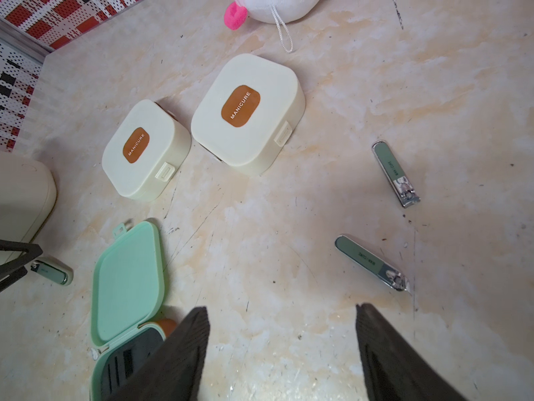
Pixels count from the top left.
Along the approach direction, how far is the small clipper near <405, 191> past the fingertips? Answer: Around 10.0 centimetres forward.
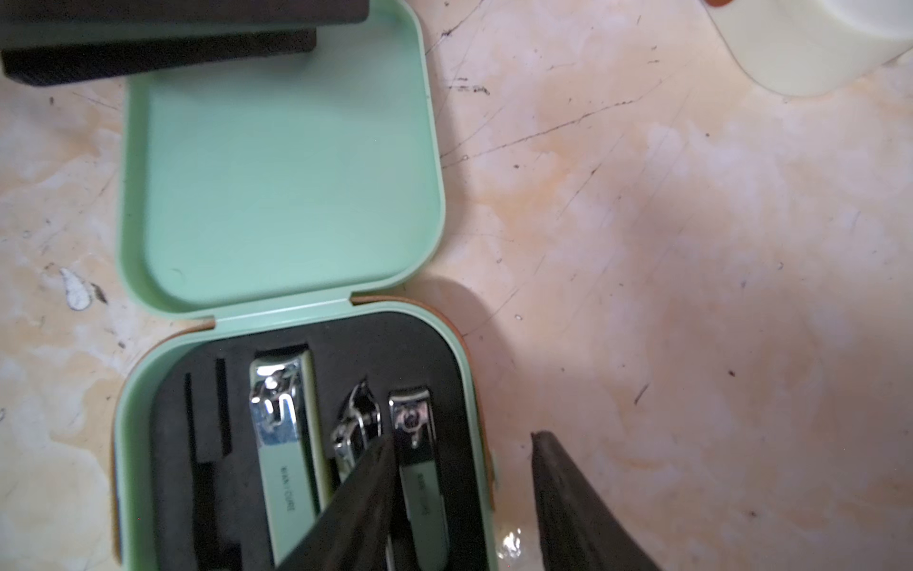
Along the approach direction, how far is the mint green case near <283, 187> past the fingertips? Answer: Around 5.1 centimetres forward.
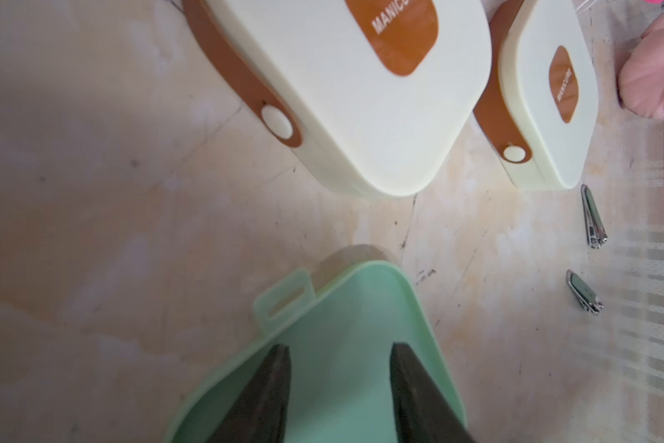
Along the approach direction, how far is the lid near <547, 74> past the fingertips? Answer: Around 11.5 centimetres forward.
